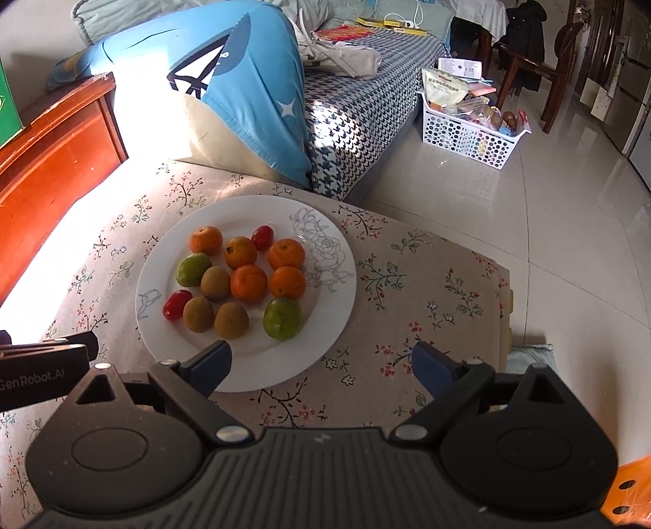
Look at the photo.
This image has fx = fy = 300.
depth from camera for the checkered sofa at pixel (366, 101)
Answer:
53.5 cm
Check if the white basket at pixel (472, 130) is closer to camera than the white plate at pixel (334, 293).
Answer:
no
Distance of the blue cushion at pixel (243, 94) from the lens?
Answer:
26.7 cm
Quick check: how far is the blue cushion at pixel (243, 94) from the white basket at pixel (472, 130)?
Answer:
95.2 cm
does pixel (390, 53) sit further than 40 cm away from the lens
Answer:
yes
